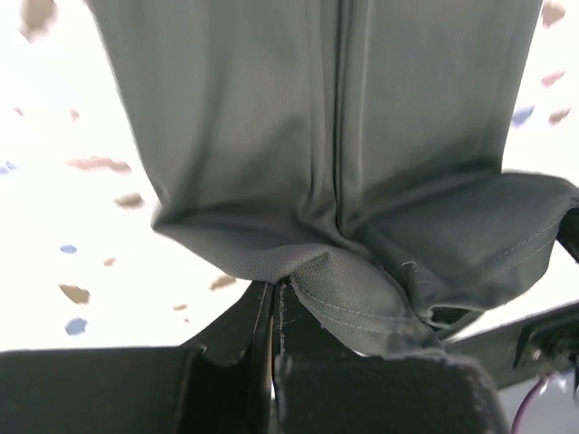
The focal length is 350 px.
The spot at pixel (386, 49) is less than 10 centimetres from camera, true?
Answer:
no
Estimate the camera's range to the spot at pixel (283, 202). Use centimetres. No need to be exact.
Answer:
20 centimetres
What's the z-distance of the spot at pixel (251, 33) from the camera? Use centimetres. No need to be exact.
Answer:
15 centimetres
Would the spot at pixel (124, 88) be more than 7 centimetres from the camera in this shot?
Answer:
yes
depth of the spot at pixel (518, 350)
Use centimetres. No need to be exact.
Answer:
38 centimetres
